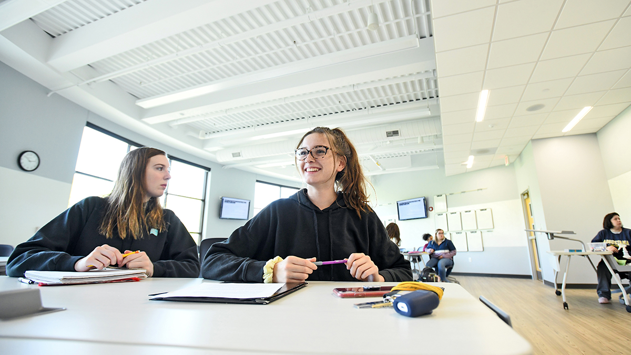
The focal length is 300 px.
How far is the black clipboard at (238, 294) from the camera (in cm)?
64.9
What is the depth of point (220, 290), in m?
0.742
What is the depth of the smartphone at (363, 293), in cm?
73.7
